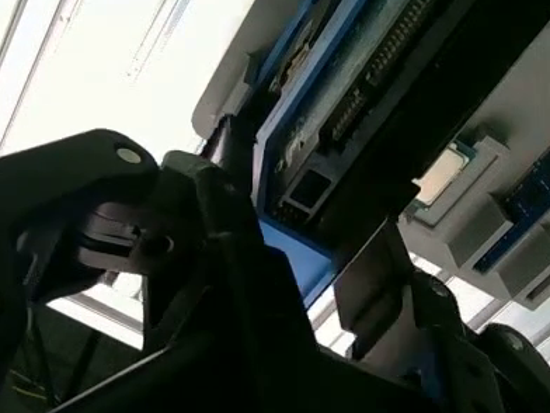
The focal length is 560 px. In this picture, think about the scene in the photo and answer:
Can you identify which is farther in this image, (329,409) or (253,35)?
(253,35)

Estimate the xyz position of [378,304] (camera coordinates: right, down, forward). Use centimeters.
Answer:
(2.3, 2.2, 12.5)

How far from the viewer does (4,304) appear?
0.066 metres

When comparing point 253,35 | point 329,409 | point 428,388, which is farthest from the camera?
point 253,35

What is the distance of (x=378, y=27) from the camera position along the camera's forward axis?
11.2cm

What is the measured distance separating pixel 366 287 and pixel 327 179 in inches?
1.28

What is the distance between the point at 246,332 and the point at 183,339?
0.038ft

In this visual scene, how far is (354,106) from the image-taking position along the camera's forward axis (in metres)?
0.109

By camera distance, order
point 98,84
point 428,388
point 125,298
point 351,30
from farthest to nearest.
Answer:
point 125,298 > point 98,84 > point 351,30 > point 428,388

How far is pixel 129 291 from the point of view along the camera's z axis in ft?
1.092

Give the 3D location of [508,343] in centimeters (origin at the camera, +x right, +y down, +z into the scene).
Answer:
(4.8, 2.8, 11.4)

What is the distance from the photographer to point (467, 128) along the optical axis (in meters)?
0.265

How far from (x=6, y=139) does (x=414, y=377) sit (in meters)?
0.258

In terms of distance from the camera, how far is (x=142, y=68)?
264 millimetres

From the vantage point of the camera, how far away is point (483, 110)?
0.261 metres

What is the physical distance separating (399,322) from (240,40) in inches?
6.83

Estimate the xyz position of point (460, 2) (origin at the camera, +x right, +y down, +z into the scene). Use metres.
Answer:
(0.032, -0.035, 0.097)

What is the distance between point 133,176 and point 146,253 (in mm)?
15

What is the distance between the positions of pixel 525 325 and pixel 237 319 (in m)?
0.306

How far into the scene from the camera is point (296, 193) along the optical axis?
11.5 centimetres

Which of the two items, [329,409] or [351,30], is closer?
[329,409]

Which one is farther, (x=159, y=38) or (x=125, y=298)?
(x=125, y=298)

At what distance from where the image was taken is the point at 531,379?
107 millimetres
